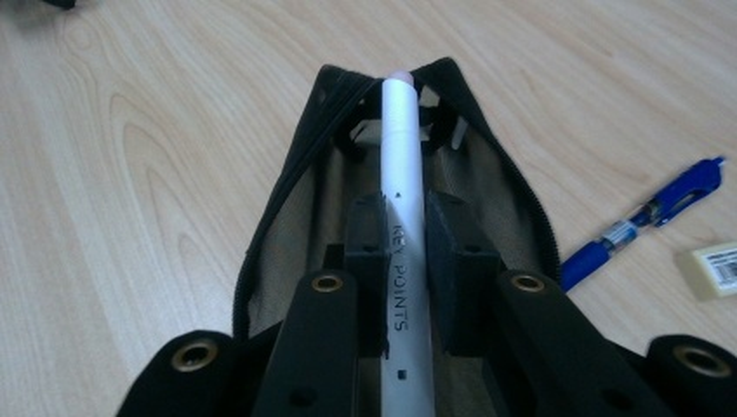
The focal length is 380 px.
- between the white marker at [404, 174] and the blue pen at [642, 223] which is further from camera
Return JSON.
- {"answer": "blue pen"}
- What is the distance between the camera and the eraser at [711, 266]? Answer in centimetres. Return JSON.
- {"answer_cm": 17.1}
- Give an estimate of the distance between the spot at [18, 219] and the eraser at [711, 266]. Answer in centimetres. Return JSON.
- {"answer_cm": 34.7}
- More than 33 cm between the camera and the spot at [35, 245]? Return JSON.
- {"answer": false}
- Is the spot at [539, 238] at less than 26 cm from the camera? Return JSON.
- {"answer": true}
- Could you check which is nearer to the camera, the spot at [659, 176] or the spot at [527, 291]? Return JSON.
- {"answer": "spot at [527, 291]"}
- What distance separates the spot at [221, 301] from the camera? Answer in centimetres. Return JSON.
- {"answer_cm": 18.1}
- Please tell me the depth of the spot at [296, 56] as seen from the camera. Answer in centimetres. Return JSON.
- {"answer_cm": 25.1}
